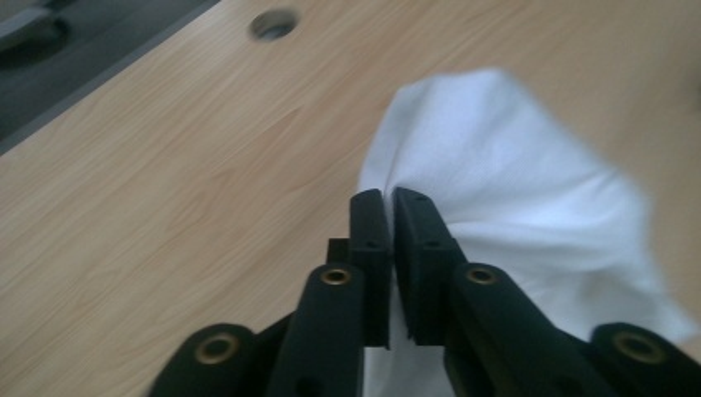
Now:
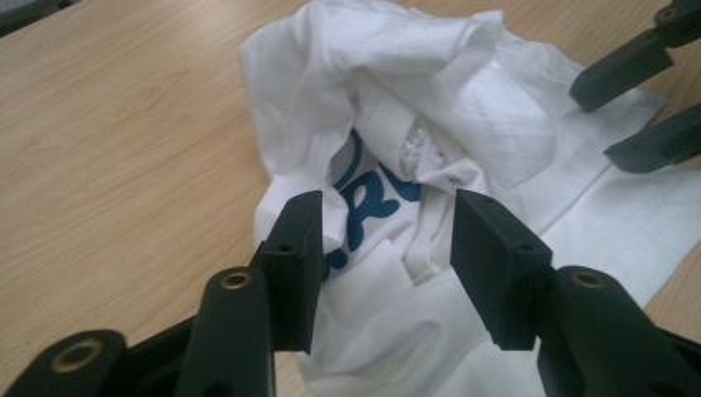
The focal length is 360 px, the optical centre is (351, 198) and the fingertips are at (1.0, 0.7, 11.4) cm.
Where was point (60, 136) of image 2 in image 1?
[117, 257]
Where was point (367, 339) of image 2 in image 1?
out of view
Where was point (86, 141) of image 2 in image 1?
[144, 263]
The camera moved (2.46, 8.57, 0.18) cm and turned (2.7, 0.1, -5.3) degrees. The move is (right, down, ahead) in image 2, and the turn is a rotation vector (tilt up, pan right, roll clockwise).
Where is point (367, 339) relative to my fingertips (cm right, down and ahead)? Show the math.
Same point in image 1: out of view, so can't triangulate
Estimated depth ≈ 14.8 cm
Right of the camera = (x − centre x) × depth / focal length = (367 − 351) × 14.8 / 360 = 0.7 cm
Down from the camera = (y − centre y) × depth / focal length = (339 − 198) × 14.8 / 360 = 5.8 cm
From the fingertips = (right, down, depth) − fingertips = (0.7, 5.8, 14.8) − (1.0, 0.7, 11.4) = (-0.3, 5.1, 3.4) cm
If I closed now, would that point be between the fingertips? no
